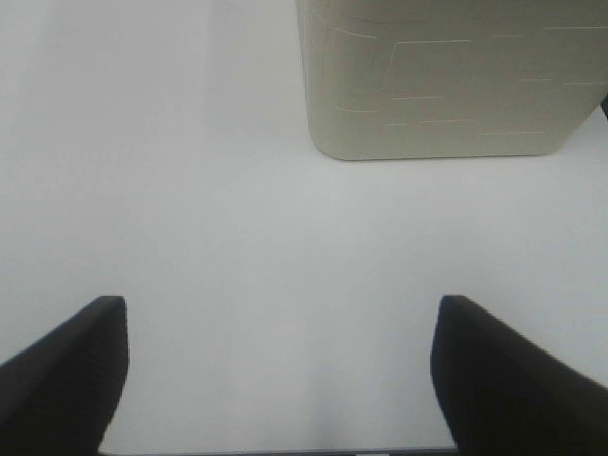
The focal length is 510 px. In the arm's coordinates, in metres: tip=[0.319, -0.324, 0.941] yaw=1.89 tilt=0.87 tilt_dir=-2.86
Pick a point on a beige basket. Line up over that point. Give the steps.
Beige basket: pixel (444, 73)
Going straight down, the gripper lands at: (255, 423)
Gap right in the image ≈ 0.116 m
Gap up in the image ≈ 0.197 m
Image right, in the arm's axes = (cos(yaw), sin(yaw)) = (cos(1.89), sin(1.89)) = (-0.314, 0.949)
Image up, in the arm's axes = (-sin(yaw), cos(yaw)) = (-0.949, -0.314)
Move = gap right · image right + gap up · image up = 0.116 · (-0.314, 0.949) + 0.197 · (-0.949, -0.314) = (-0.223, 0.048) m
Goal = tip + move = (0.319, -0.324) + (-0.223, 0.048) = (0.096, -0.276) m
Distance to move = √((-0.223)² + 0.048²) = 0.228 m
Already lined up (within 0.02 m)? 0.228 ≥ 0.02, so no
